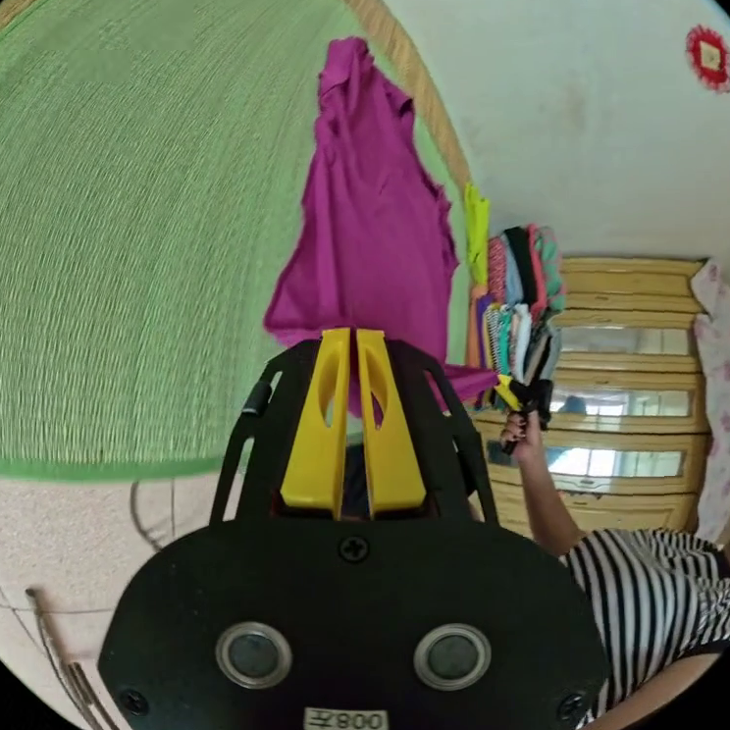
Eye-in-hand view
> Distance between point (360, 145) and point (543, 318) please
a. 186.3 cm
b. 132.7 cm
b.
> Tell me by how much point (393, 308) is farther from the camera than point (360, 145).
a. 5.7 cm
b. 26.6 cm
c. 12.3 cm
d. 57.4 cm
c.
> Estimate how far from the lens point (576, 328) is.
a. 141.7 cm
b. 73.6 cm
a.
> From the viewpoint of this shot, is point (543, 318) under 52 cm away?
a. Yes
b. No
b.
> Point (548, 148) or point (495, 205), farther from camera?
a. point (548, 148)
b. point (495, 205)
b.
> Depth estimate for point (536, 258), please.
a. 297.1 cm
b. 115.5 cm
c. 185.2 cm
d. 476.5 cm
b.
